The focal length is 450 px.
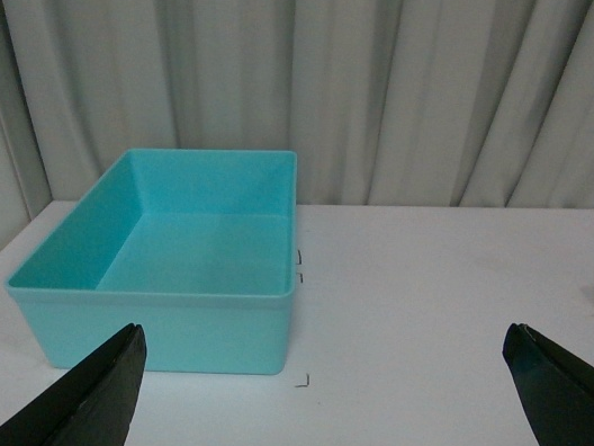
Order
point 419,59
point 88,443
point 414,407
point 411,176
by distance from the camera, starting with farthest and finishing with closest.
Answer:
point 411,176, point 419,59, point 414,407, point 88,443

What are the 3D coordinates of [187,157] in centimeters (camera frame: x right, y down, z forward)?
(-14.7, -8.8, 60.0)

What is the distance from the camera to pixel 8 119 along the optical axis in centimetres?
56.5

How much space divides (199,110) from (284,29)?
0.494 feet

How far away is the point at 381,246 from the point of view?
614 millimetres

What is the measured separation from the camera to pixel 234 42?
1.805 feet

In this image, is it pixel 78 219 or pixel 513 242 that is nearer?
pixel 78 219

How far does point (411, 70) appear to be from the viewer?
56.6 centimetres

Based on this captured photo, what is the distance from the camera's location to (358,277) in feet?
1.799

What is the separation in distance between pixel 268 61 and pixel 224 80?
0.061m

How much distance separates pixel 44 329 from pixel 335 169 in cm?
41.4

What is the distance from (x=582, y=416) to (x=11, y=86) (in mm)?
674

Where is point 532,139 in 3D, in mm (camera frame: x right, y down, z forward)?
(327, -116, 635)

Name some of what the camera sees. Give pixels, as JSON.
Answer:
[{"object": "teal bin", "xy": [154, 331]}]

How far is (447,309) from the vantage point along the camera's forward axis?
0.507 metres

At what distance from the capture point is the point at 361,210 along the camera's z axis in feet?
2.310

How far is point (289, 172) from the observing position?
609 mm

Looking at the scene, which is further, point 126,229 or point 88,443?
point 126,229
